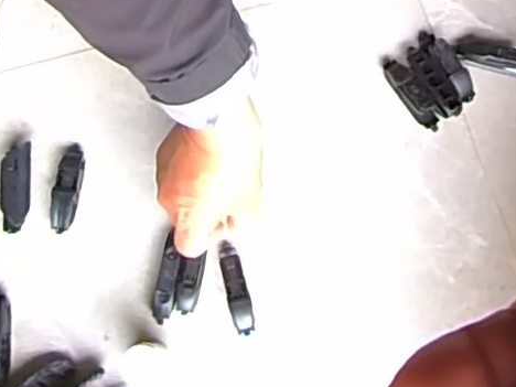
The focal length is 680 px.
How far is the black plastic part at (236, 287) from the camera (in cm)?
60.5
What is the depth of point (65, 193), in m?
0.626
